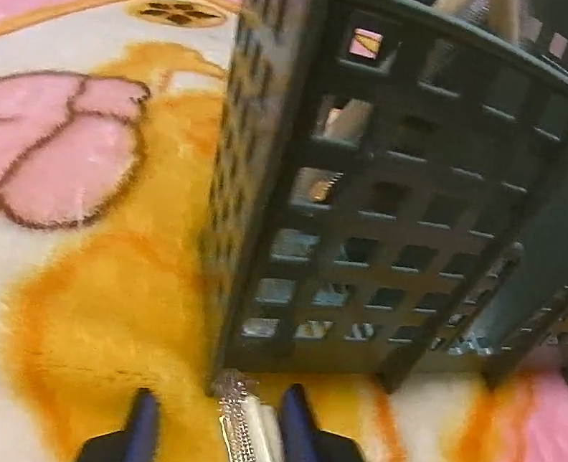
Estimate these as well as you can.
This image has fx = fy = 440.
> Where in the image can you see a dark green lattice utensil holder?
<429, 217>
